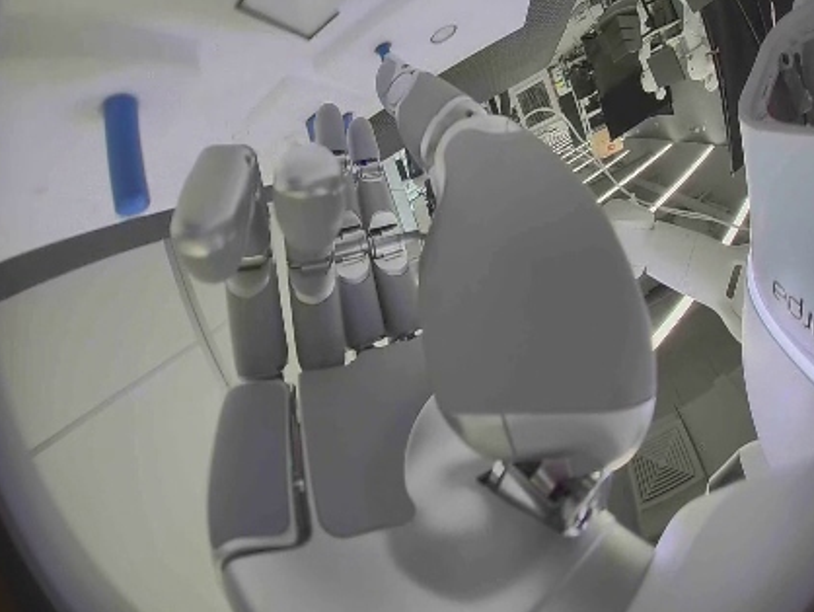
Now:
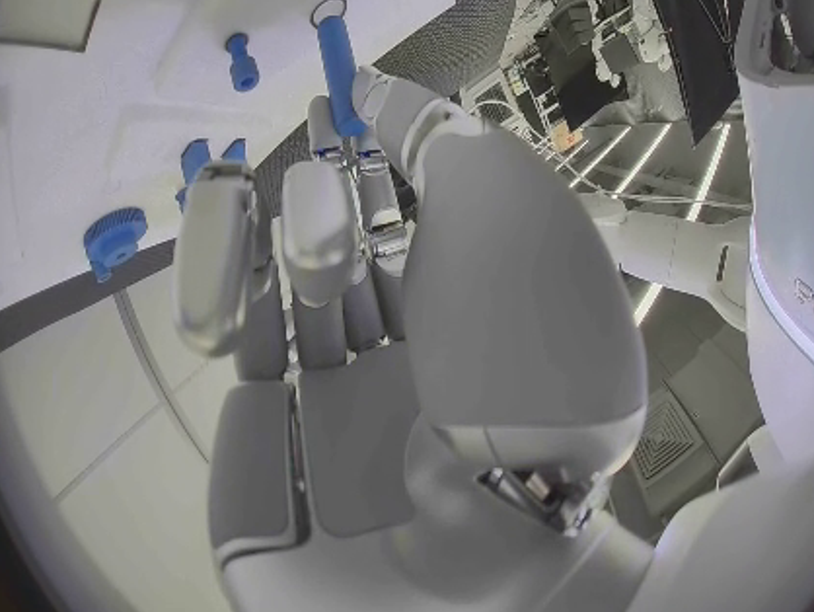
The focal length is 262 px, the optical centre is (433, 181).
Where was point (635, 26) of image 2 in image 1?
[684, 40]
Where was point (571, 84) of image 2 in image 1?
[615, 92]
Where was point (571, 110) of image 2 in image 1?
[613, 117]
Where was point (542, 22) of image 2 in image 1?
[590, 24]
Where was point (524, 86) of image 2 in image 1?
[568, 87]
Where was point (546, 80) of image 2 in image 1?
[590, 84]
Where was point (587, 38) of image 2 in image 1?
[634, 46]
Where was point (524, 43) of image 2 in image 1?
[571, 44]
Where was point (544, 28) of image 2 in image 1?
[591, 30]
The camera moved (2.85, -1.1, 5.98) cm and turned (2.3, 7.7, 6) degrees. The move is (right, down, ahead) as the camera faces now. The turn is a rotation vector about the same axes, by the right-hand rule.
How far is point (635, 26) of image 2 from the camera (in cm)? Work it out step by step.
Same point in image 1: (684, 40)
Lens distortion: too large to triangulate
Estimated depth ≈ 185.3 cm
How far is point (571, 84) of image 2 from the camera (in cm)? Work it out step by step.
Same point in image 1: (615, 92)
Lens distortion: too large to triangulate
Estimated depth ≈ 226.8 cm
